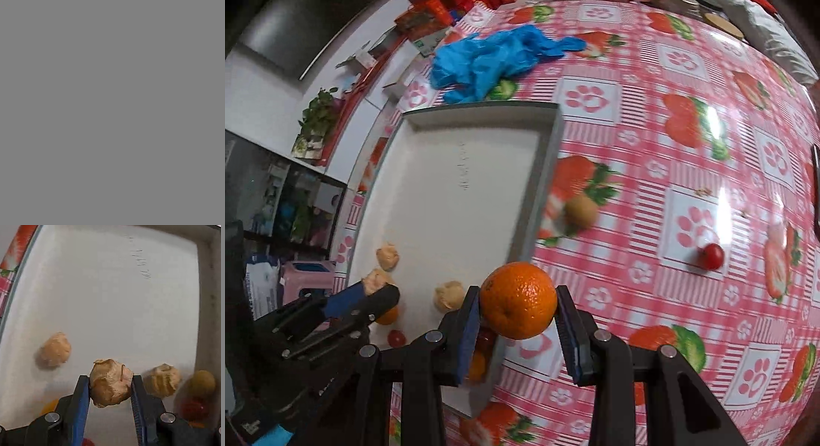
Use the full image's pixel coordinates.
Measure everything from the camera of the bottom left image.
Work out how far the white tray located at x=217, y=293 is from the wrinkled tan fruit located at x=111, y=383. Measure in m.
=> 0.166 metres
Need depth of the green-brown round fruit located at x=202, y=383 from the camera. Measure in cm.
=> It's roughly 16.1 centimetres from the lens.
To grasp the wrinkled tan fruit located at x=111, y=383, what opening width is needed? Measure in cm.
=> I'd estimate 2.5 centimetres.
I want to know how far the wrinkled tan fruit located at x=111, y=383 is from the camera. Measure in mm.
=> Approximately 108 millimetres.
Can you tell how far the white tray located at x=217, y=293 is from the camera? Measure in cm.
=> About 19.3 centimetres from the camera.
